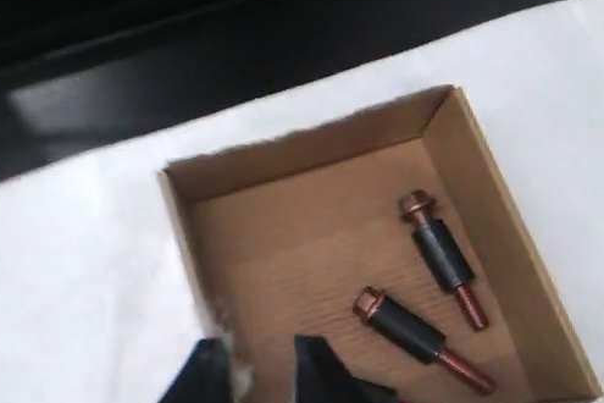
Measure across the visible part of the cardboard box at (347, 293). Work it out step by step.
Physical span ≈ 15.4 cm
Endpoints: (229, 333), (527, 234)
Span in pixels = √((527 - 229)² + (333 - 234)²) = 314 px
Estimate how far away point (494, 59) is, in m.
0.366
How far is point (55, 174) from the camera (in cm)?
34.5
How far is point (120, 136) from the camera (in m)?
0.353
